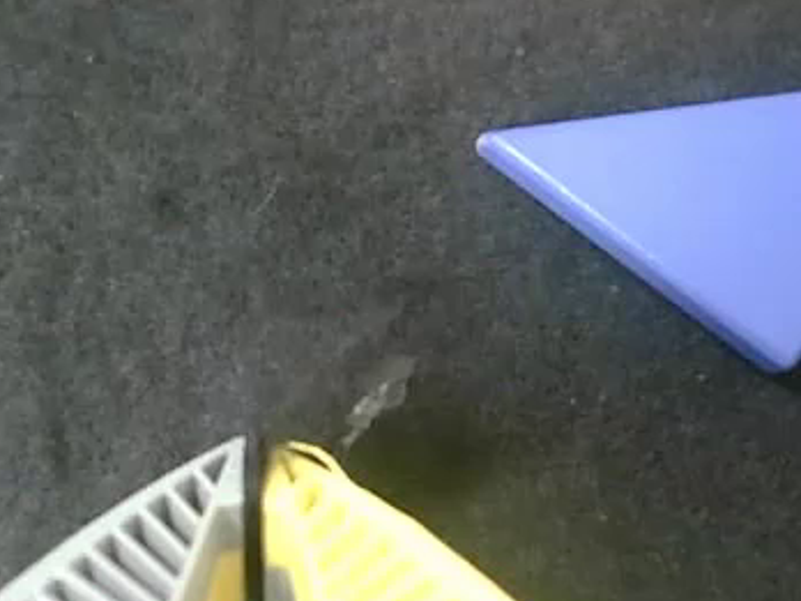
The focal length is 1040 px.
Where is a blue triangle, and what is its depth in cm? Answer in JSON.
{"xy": [769, 210], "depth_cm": 13.3}
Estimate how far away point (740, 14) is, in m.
0.14
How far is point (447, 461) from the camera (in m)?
0.14
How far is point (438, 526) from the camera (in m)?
0.14
